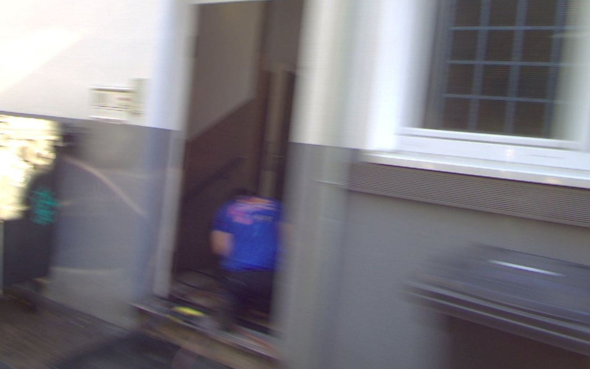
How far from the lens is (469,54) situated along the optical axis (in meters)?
2.64

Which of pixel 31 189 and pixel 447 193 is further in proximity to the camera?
pixel 31 189

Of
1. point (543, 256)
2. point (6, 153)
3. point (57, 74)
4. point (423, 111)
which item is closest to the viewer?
point (543, 256)

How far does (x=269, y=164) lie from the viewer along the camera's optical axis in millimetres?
5285

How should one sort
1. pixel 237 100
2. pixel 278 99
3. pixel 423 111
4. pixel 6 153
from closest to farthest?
pixel 423 111, pixel 6 153, pixel 237 100, pixel 278 99

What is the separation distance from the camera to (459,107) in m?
2.73

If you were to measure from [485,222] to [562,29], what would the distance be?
3.20 feet

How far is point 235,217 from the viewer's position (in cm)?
331

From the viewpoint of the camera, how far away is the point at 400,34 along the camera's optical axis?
104 inches

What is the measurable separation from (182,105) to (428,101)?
1727mm

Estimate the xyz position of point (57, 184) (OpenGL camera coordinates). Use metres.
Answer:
(-1.72, 0.00, -3.39)

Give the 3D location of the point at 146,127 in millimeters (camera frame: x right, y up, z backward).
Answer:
(-1026, 379, -3277)

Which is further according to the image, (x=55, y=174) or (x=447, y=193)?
(x=55, y=174)

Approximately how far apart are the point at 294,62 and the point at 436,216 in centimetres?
395

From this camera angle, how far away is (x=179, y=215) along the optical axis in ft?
12.1

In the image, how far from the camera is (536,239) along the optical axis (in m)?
2.27

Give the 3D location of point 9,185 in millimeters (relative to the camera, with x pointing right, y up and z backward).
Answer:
(-1862, -6, -3029)

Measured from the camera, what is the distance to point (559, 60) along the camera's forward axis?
8.13ft

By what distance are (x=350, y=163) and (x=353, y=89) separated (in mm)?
384

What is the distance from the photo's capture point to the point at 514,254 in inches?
86.1

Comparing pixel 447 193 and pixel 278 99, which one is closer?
pixel 447 193

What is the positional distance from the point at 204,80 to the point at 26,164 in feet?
7.56

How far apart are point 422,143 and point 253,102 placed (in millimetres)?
2332
